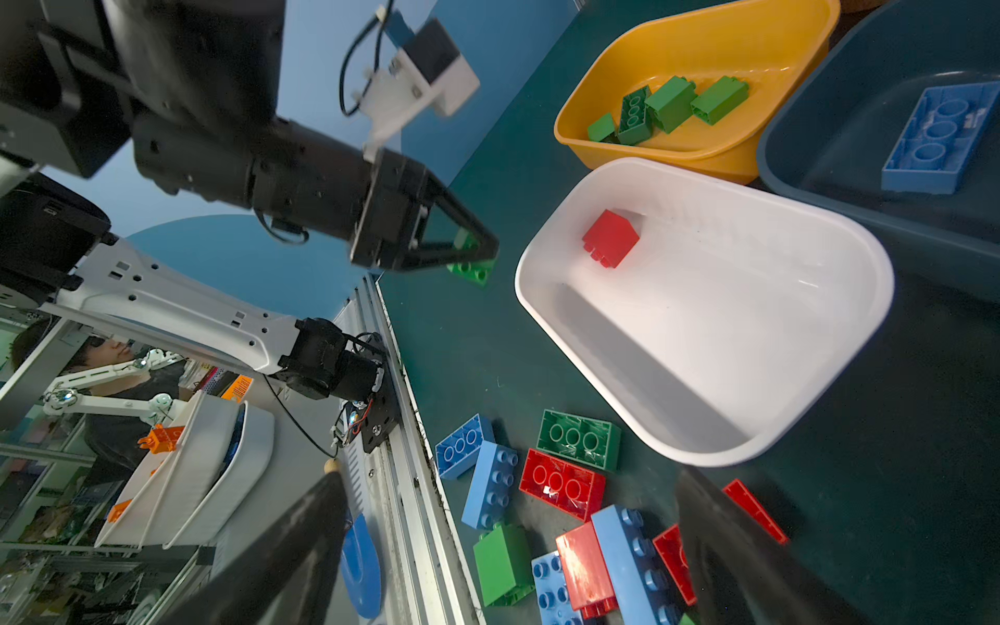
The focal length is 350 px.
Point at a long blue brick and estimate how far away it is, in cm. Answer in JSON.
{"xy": [637, 576], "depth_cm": 20.6}
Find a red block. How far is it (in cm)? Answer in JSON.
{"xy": [612, 237], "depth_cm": 34.1}
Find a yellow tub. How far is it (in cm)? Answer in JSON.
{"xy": [758, 42], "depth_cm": 33.2}
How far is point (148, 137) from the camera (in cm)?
17.4
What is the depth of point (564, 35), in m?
0.70
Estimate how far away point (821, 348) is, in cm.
22.2
